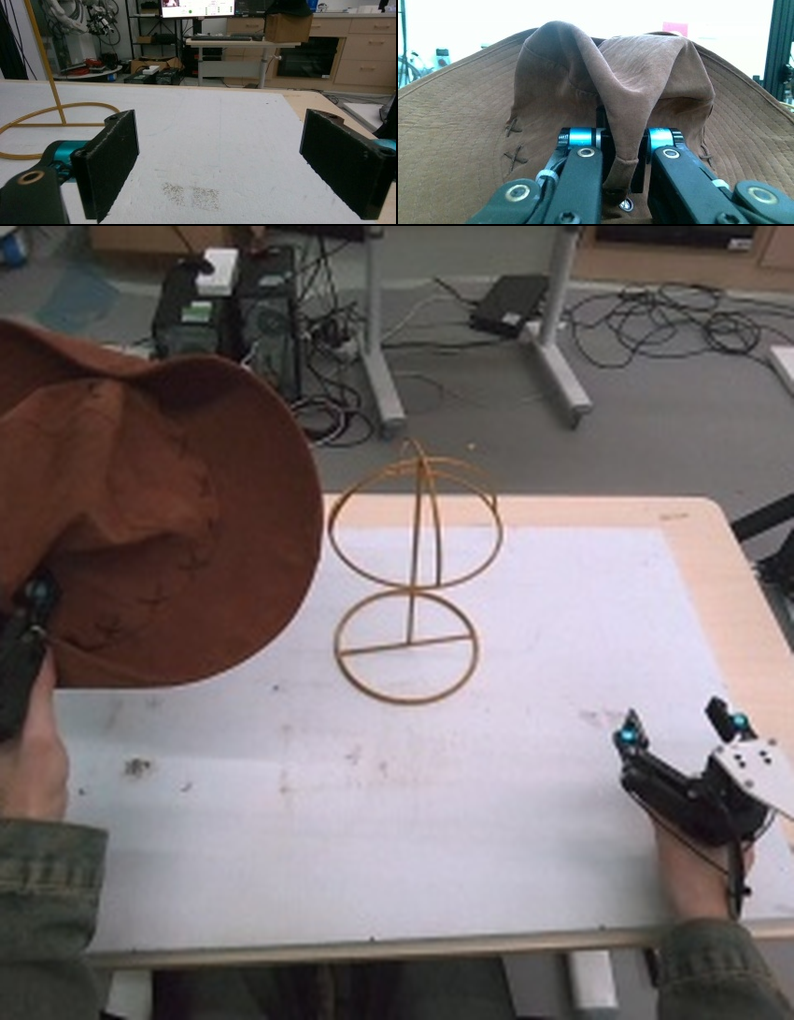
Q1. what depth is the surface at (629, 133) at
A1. Depth: 8.2 cm.

